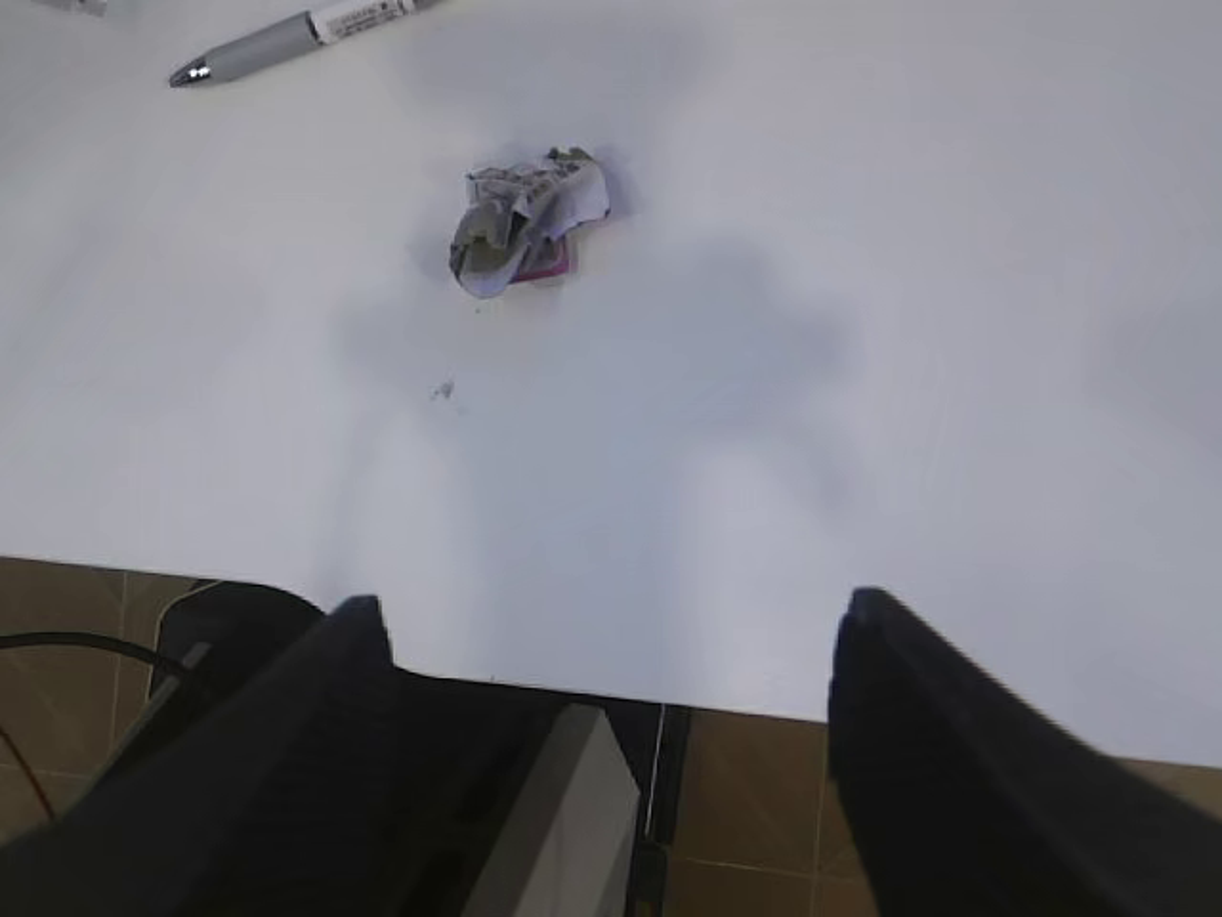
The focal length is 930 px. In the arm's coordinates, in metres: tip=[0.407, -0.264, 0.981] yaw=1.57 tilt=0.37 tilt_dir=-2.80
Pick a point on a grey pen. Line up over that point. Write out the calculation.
Grey pen: at (302, 33)
Going straight down, the gripper lands at: (668, 455)
Offset right in the picture ≈ -0.124 m
Offset up in the picture ≈ 0.141 m
Picture right, in the arm's axes = (cos(yaw), sin(yaw)) = (cos(1.57), sin(1.57)) = (0.001, 1.000)
Picture up, in the arm's axes = (-sin(yaw), cos(yaw)) = (-1.000, 0.001)
Move = offset right × picture right + offset up × picture up = -0.124 × (0.001, 1.000) + 0.141 × (-1.000, 0.001) = (-0.141, -0.124) m
Goal = tip + move = (0.407, -0.264) + (-0.141, -0.124) = (0.266, -0.388) m
Distance to move = √((-0.141)² + (-0.124)²) = 0.188 m
Lined up to begin with (within 0.02 m)? 0.188 ≥ 0.02, so no
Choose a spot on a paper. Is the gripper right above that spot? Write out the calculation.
Paper: at (527, 205)
Going straight down, the gripper lands at: (668, 455)
Offset right in the picture ≈ -0.043 m
Offset up in the picture ≈ 0.079 m
Picture right, in the arm's axes = (cos(yaw), sin(yaw)) = (cos(1.57), sin(1.57)) = (0.001, 1.000)
Picture up, in the arm's axes = (-sin(yaw), cos(yaw)) = (-1.000, 0.001)
Move = offset right × picture right + offset up × picture up = -0.043 × (0.001, 1.000) + 0.079 × (-1.000, 0.001) = (-0.079, -0.043) m
Goal = tip + move = (0.407, -0.264) + (-0.079, -0.043) = (0.328, -0.307) m
Distance to move = √((-0.079)² + (-0.043)²) = 0.090 m
Lined up (within 0.02 m)? 0.090 ≥ 0.02, so no
